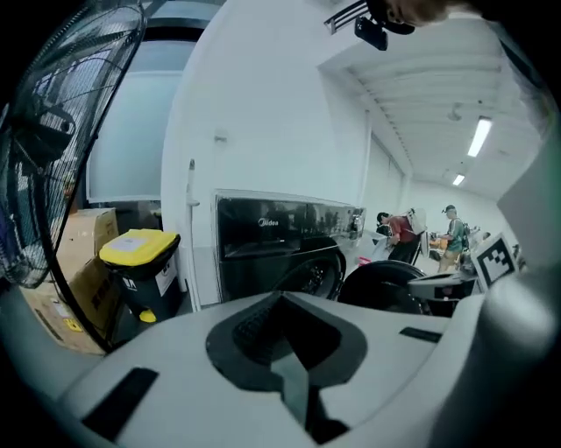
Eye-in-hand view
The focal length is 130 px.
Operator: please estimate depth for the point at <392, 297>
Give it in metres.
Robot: Approx. 0.334 metres.
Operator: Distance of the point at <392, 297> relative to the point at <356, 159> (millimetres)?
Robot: Approx. 1947 millimetres.
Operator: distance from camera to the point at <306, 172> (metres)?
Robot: Approx. 1.253 metres.
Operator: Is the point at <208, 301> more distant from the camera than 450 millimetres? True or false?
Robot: True.
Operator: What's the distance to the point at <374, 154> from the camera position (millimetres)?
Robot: Approx. 2206 millimetres.
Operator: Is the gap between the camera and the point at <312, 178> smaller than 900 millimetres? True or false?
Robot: False.
